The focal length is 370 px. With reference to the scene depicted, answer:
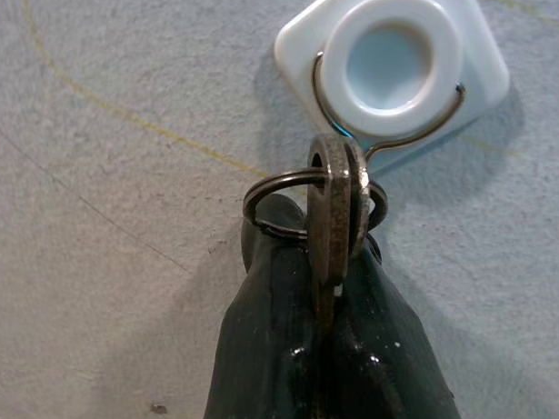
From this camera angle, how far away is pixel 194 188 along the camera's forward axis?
12.3cm

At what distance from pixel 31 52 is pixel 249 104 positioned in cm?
7.0

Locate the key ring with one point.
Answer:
(264,199)

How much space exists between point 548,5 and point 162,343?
171 mm

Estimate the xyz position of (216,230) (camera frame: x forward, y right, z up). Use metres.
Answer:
(0.128, -0.022, -0.007)

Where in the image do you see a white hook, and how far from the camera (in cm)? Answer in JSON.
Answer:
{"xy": [390, 74], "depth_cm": 9.0}

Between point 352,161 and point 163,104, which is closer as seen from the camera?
point 352,161

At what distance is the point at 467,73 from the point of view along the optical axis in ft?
0.292

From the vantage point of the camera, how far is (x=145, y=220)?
0.132 metres

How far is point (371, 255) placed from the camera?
0.270 feet

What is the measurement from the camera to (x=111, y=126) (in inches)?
4.68

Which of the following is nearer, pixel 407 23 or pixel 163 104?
pixel 407 23

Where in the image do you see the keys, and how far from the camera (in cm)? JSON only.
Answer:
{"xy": [334, 220], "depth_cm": 6.1}

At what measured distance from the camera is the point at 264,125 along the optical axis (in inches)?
4.31

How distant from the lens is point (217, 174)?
119 mm

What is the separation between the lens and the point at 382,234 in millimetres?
119

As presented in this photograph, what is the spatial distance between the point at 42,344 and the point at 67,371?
1.9 cm

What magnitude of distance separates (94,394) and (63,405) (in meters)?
0.026

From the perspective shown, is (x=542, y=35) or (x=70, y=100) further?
(x=70, y=100)

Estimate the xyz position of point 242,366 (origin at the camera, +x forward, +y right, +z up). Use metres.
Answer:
(0.057, -0.006, -0.025)
